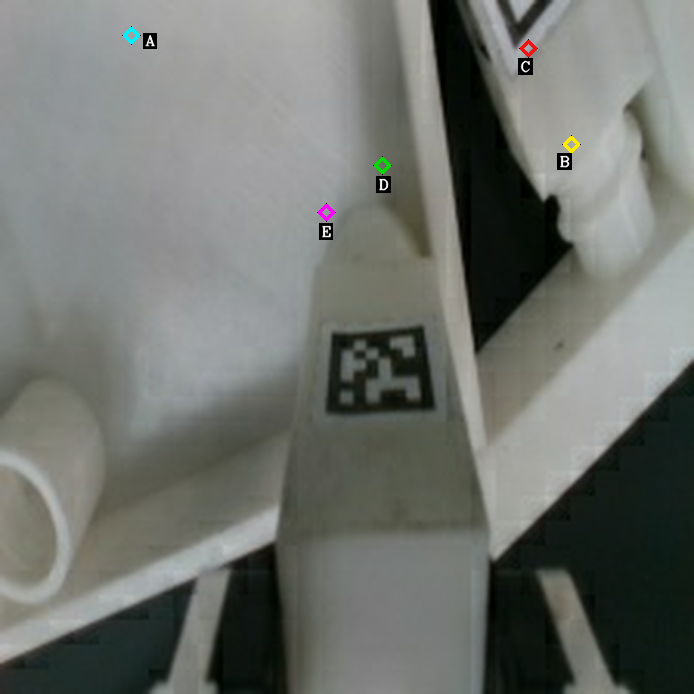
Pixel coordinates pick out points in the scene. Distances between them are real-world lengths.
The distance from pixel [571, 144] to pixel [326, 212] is 68 millimeters.
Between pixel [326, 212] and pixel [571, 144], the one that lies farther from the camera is pixel [326, 212].
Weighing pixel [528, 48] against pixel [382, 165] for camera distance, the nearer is pixel [528, 48].
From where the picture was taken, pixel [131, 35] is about 138 millimeters away.
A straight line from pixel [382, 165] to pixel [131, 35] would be 74 millimeters long.
